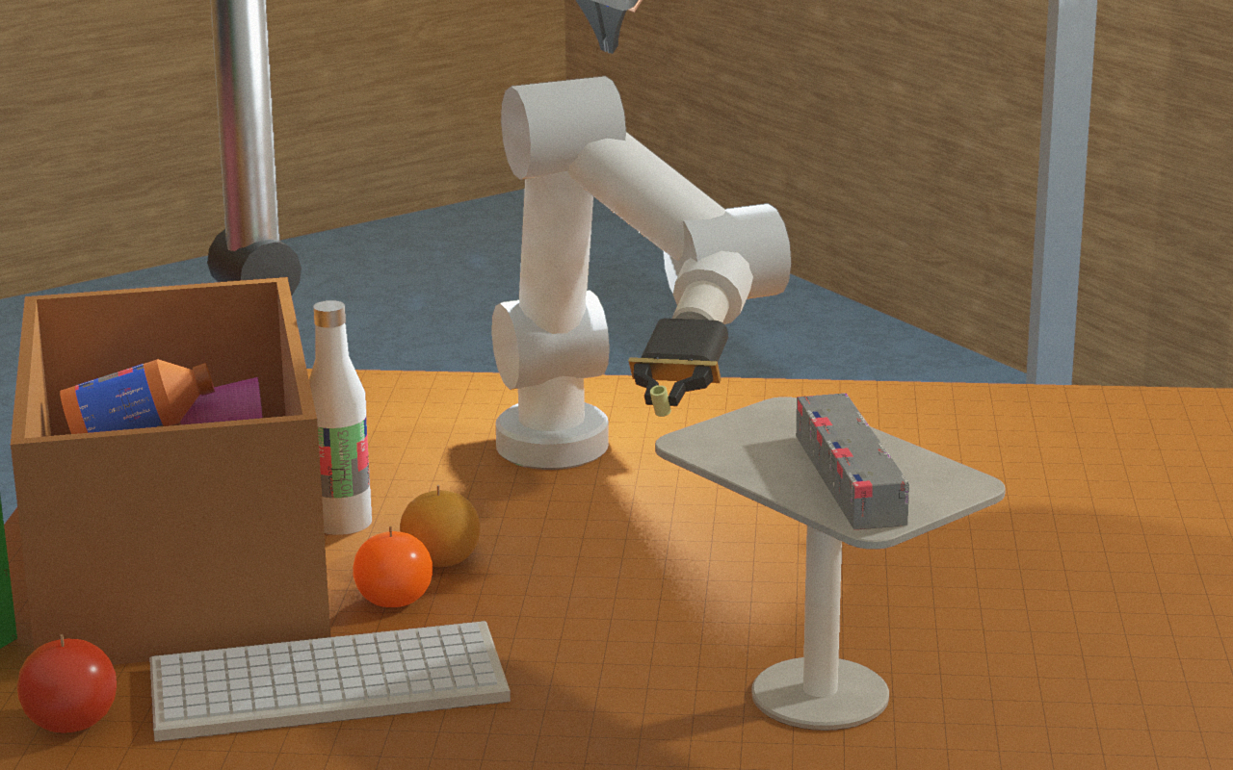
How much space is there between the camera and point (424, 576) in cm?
217.5

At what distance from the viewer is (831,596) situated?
6.502ft

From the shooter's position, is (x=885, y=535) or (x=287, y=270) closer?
(x=885, y=535)

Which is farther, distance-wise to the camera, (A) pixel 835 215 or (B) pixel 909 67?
(A) pixel 835 215

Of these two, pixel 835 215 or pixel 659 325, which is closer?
pixel 659 325

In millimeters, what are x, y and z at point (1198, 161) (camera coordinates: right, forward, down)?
(1116, 4519, -429)

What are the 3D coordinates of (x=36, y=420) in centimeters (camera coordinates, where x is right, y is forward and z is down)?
(-53.8, 218.6, 3.3)

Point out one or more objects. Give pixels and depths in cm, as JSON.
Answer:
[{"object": "bottle", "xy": [135, 397], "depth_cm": 226.2}, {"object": "cap", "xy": [660, 400], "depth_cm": 218.9}]

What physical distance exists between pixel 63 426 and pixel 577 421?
0.532 metres

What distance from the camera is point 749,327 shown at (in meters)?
5.336

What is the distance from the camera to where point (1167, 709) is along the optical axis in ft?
6.582

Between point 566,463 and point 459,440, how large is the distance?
145mm

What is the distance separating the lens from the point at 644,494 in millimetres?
2425

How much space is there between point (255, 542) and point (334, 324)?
0.281m

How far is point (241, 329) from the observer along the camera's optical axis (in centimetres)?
239.5

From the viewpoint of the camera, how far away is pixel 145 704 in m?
2.033

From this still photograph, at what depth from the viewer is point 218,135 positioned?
5761 mm

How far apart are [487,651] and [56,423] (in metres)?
0.583
